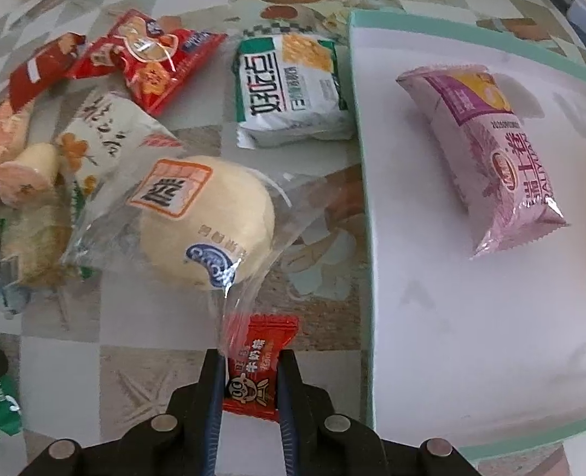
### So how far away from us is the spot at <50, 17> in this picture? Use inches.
Looks like 10.0in.

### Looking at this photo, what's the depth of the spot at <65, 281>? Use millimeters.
Approximately 161mm.

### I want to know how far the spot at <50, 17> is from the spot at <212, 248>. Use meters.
~0.389m

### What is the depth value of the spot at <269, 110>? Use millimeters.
Roughly 153mm from the viewpoint.

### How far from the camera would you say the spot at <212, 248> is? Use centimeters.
About 11.5cm from the camera.

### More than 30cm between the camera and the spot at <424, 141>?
no

